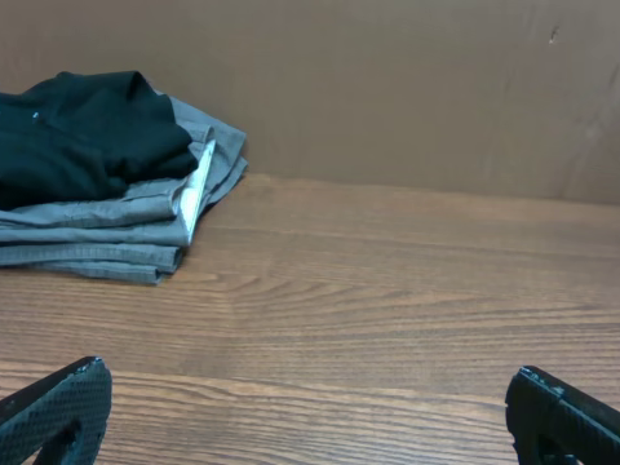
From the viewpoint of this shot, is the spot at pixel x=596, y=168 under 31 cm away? No
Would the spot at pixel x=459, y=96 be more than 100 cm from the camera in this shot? No
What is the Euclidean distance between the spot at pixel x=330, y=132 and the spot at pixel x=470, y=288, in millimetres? 287 mm
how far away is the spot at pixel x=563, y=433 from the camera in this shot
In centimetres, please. 7.6 cm
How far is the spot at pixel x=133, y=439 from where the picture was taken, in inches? 9.9 in
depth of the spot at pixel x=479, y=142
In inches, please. 22.9 in
